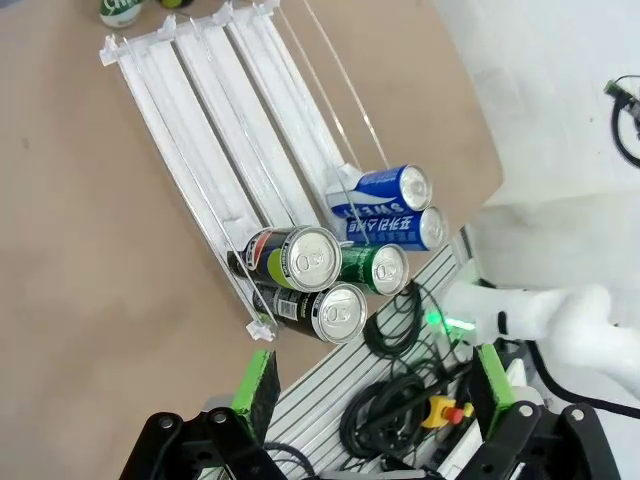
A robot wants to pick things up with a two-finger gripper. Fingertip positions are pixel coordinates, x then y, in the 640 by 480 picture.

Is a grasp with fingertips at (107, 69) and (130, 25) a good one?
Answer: No

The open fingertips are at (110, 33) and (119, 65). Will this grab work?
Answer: Yes

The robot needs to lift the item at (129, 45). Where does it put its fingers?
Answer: [[99, 45], [137, 48]]

